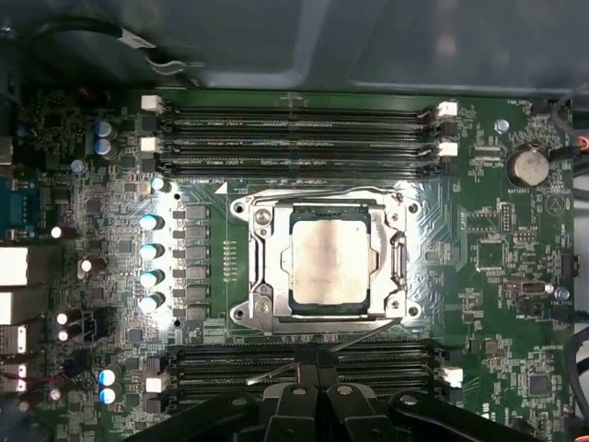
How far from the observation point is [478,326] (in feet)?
0.667

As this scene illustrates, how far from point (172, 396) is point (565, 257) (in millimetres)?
227

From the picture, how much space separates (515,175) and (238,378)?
0.611 ft

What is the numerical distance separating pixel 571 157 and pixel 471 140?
0.182ft

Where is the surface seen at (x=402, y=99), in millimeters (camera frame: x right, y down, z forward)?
(60, -69, 199)

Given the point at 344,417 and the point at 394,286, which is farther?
the point at 394,286

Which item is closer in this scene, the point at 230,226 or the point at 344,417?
the point at 344,417

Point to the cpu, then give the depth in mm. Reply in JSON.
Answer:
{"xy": [329, 262], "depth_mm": 189}

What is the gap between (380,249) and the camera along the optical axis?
19.2 cm

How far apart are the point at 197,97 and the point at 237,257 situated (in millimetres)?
87

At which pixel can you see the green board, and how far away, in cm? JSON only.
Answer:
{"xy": [479, 239], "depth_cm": 20.4}

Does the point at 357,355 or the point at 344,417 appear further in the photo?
the point at 357,355

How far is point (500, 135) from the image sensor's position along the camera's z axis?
0.205 m

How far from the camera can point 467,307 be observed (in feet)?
0.666

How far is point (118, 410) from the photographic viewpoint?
187 mm

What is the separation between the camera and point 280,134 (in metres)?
0.194

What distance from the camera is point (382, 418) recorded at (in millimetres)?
96

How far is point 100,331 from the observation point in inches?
7.19

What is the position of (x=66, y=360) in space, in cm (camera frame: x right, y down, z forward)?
(-10.9, 6.5, 17.4)
